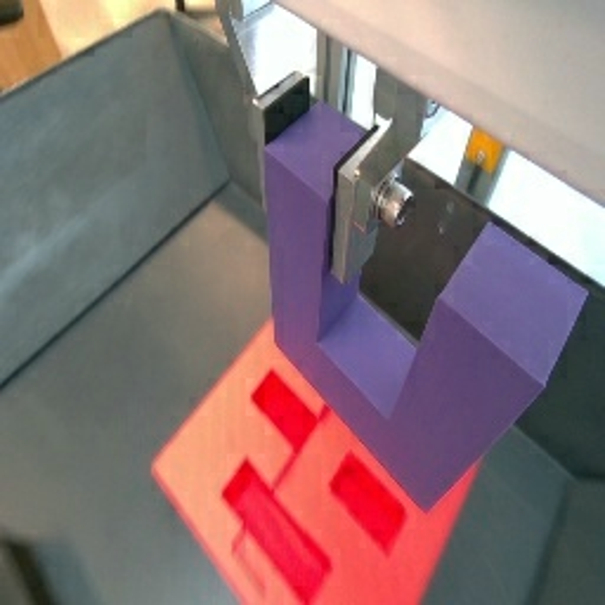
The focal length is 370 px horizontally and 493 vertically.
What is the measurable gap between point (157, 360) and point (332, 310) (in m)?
0.34

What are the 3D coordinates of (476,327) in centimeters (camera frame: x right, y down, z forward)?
(4.8, 0.5, 9.8)

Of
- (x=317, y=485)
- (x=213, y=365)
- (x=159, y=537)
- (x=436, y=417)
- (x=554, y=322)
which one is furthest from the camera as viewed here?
(x=213, y=365)

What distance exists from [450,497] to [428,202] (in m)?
0.22

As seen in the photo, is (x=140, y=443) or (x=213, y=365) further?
(x=213, y=365)

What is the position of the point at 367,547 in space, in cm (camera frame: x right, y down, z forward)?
(6.1, 15.6, 31.2)

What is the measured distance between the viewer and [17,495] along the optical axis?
1.254 ft

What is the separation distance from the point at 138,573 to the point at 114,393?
0.15m

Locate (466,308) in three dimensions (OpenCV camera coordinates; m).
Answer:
(0.047, 0.001, 0.100)

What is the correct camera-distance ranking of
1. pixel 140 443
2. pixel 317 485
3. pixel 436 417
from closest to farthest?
pixel 436 417, pixel 317 485, pixel 140 443

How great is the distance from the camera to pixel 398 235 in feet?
1.42

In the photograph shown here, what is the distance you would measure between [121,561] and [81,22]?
1.81 metres

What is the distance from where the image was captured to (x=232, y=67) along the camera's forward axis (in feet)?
1.62

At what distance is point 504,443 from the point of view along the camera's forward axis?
15.92 inches

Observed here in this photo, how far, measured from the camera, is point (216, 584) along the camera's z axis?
0.35 meters

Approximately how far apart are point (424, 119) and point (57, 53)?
2.24m

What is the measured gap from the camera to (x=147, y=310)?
1.589 ft

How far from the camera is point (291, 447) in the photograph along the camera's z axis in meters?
0.35

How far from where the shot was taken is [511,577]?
348 mm

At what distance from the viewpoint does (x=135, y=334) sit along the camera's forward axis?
46.8 centimetres

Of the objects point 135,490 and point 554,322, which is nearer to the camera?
point 554,322

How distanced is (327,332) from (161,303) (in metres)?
0.37

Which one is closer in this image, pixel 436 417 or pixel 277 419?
pixel 436 417
